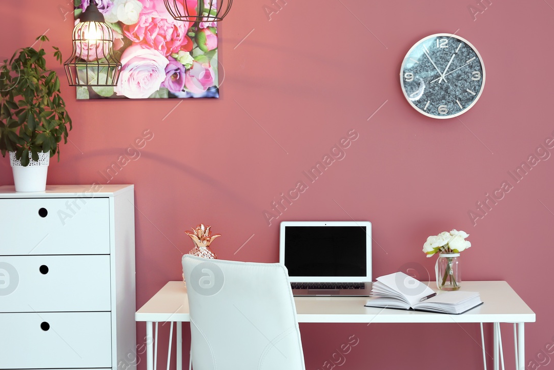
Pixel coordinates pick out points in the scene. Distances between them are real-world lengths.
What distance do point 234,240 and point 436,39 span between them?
3.87 ft

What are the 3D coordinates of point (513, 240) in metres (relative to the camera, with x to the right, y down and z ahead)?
(0.98, 0.23, 2.52)

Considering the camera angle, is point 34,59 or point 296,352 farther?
point 34,59

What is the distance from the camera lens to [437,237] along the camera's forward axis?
236 centimetres

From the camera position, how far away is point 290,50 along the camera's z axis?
8.37 feet

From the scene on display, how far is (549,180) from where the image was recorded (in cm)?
250

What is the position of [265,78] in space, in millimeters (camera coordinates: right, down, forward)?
(-48, -444, 2567)

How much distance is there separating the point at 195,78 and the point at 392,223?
102cm

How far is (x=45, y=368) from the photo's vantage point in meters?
2.29

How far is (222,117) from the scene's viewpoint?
102 inches

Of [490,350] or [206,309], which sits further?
[490,350]

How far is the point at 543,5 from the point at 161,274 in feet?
6.36

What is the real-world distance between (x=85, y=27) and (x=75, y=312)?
1.09 meters

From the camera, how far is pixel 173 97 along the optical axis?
2.58 metres

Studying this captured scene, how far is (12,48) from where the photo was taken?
260 centimetres

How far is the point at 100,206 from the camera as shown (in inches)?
89.7

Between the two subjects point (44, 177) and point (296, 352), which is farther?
point (44, 177)

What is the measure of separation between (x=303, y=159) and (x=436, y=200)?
1.92ft

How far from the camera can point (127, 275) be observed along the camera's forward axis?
2.48 meters

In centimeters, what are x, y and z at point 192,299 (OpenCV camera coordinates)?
(-26, 35, 193)

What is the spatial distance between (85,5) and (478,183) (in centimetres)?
178
